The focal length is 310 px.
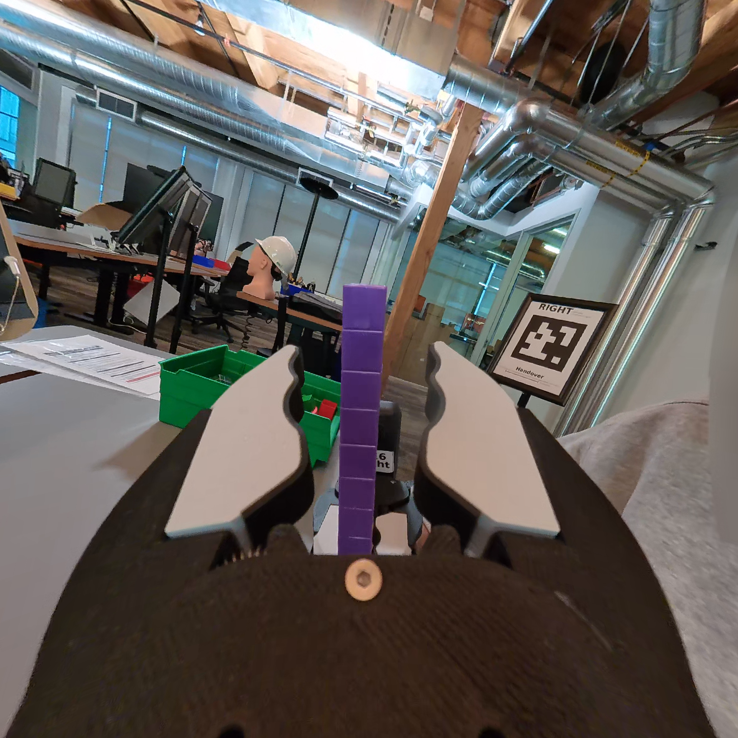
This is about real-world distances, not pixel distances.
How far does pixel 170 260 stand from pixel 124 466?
407.8 centimetres

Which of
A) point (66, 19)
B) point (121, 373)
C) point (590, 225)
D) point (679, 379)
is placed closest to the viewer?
point (121, 373)

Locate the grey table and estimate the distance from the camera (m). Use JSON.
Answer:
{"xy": [59, 439], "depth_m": 0.398}

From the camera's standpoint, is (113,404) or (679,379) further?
(679,379)

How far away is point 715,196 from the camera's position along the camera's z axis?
7.339 ft

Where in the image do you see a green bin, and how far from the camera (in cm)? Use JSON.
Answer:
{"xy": [192, 384], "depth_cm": 47.8}

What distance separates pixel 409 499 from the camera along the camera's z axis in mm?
293

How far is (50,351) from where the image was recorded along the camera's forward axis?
23.74 inches

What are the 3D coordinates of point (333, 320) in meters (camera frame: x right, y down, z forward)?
(-0.221, -0.303, 1.946)

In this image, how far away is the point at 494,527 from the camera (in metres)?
0.062

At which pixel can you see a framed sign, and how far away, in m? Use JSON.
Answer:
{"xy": [550, 346], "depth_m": 0.894}

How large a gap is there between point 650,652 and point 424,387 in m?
4.876

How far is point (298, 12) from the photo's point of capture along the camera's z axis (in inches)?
80.07

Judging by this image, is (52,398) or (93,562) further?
(52,398)

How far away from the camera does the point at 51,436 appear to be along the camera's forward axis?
0.398 meters

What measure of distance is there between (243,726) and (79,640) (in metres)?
0.030

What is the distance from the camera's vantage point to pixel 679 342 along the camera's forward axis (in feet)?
7.615

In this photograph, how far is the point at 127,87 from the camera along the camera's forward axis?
4.526m

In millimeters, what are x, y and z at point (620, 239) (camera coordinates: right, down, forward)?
(2254, -1164, 2779)

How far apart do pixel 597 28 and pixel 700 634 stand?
3.721 meters
